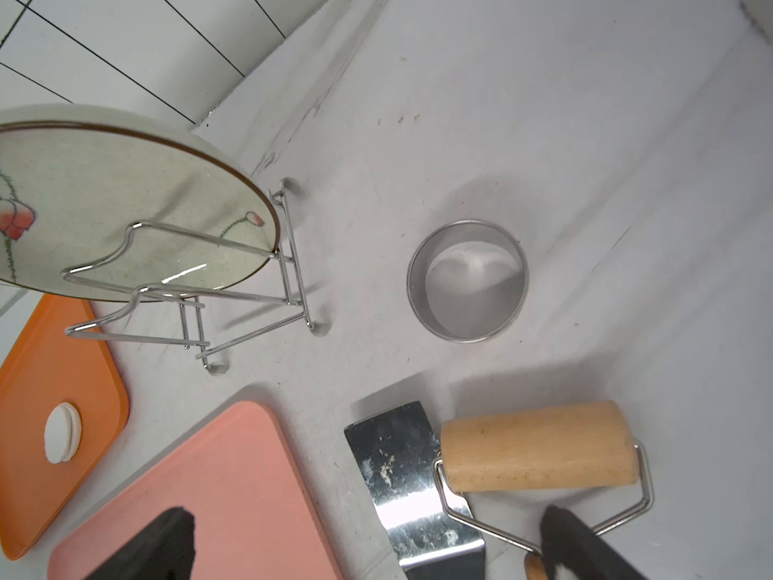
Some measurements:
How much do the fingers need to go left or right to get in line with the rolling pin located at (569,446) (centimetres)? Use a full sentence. The lateral move that lines the hand up with the rolling pin located at (569,446) is 9.6 centimetres right.
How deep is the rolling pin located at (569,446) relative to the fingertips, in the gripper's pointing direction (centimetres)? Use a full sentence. The forward distance from the fingertips along the tool axis to the rolling pin located at (569,446) is 7.1 centimetres.
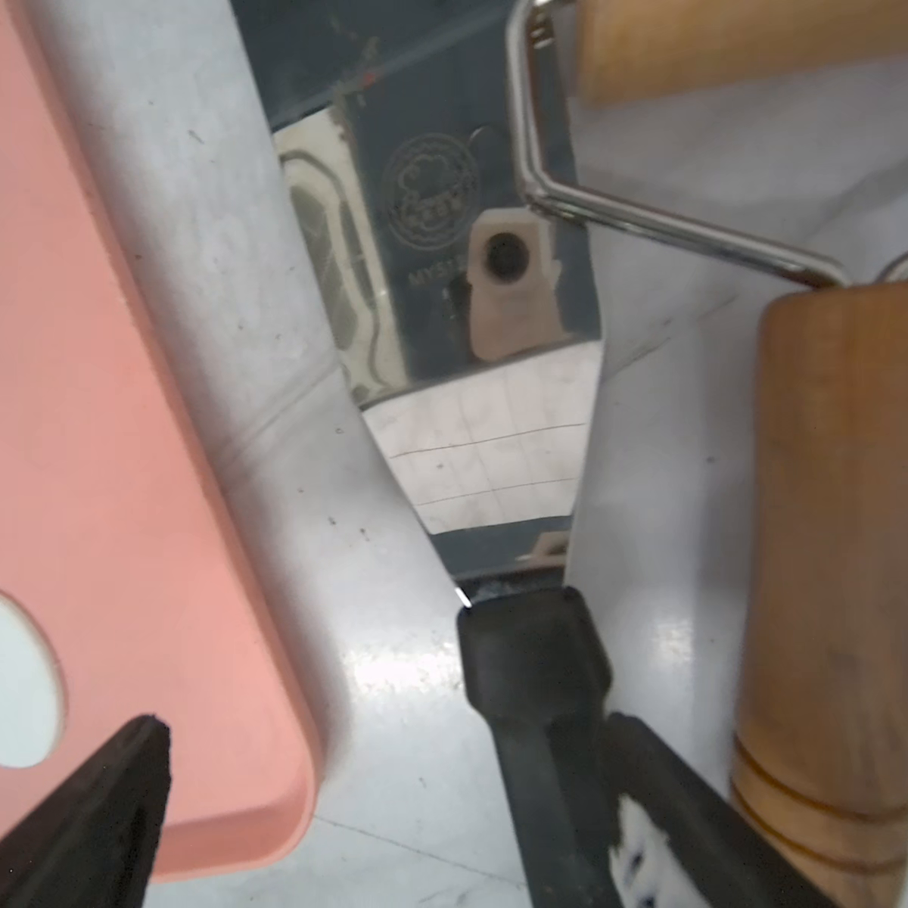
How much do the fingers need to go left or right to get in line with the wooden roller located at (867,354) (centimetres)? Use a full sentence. The lateral move that lines the hand up with the wooden roller located at (867,354) is 7.6 centimetres right.
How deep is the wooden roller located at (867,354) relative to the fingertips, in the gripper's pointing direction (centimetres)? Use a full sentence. The forward distance from the fingertips along the tool axis to the wooden roller located at (867,354) is 1.8 centimetres.
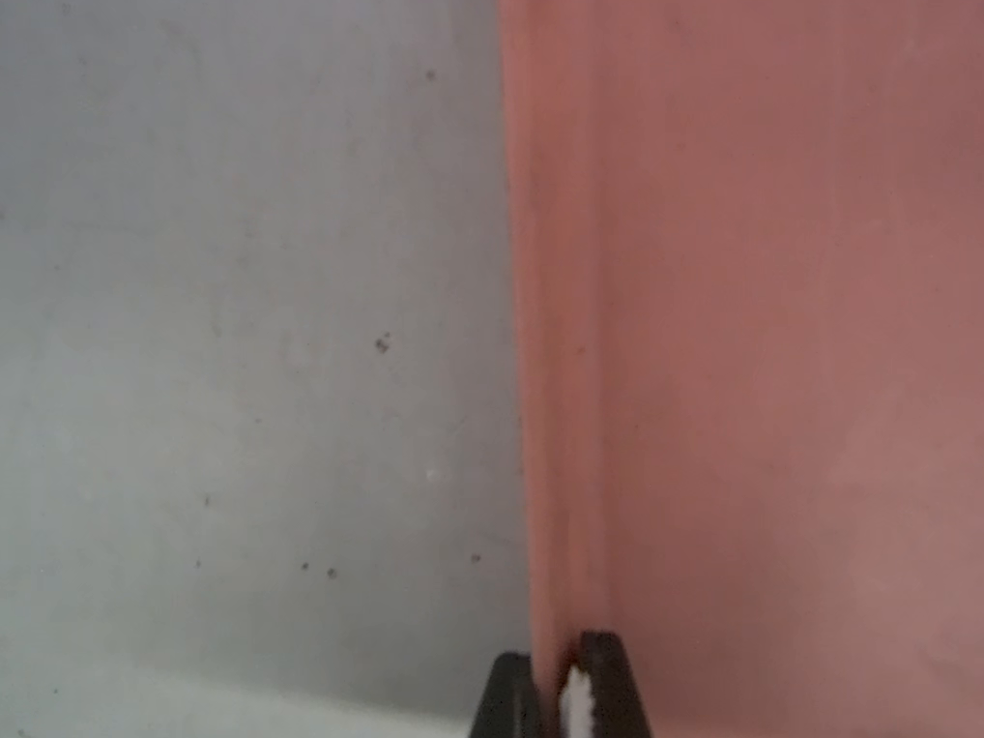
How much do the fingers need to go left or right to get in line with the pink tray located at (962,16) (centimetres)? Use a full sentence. The lateral move that lines the hand up with the pink tray located at (962,16) is 5.1 centimetres right.
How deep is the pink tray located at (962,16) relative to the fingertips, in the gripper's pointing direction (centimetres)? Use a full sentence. The forward distance from the fingertips along the tool axis to the pink tray located at (962,16) is 1.9 centimetres.
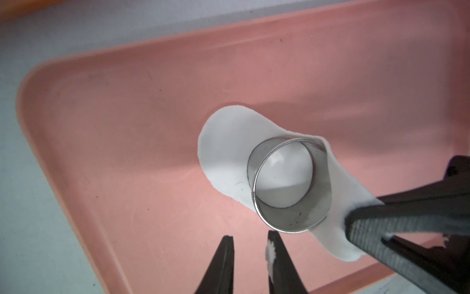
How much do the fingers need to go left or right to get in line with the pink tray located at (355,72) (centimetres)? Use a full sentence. The lateral move that lines the hand up with the pink tray located at (355,72) is 10.5 centimetres right.
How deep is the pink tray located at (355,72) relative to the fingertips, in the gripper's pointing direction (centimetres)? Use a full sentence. The forward distance from the fingertips along the tool axis to the pink tray located at (355,72) is 10.0 centimetres.
